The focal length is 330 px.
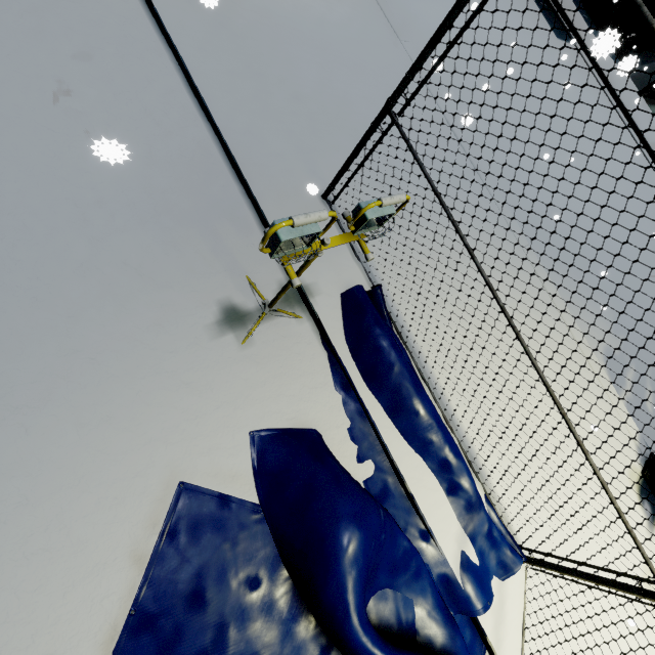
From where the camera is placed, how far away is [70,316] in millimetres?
2783

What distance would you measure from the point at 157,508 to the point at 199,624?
92 cm

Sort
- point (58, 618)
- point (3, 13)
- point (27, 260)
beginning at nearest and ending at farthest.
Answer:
point (58, 618) < point (27, 260) < point (3, 13)

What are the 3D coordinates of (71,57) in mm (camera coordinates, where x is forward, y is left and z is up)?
(3506, 2744, 2887)

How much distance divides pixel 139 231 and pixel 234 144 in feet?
5.36

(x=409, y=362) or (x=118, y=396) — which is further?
(x=409, y=362)

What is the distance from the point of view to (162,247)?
3.33m

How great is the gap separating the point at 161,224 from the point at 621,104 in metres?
21.8

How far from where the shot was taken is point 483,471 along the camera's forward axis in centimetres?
421

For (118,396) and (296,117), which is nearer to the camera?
(118,396)

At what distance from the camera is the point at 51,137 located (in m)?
3.17

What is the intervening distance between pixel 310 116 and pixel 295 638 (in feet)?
20.0

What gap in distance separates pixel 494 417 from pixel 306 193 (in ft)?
13.1

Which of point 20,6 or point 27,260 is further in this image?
point 20,6

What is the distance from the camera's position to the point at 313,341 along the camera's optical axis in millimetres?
3807

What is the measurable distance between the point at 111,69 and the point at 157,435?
13.3 feet

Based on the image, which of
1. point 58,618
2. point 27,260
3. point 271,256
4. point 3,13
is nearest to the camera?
point 271,256

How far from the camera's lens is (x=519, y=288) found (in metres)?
6.01

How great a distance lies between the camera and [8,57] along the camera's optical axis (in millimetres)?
3217

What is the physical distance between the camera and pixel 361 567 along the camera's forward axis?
276cm

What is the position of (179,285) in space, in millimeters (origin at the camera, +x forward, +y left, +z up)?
(3297, 1489, 428)

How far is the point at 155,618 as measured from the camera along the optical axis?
7.89 feet

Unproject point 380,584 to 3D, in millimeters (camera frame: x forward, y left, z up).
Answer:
(3209, -516, -2522)
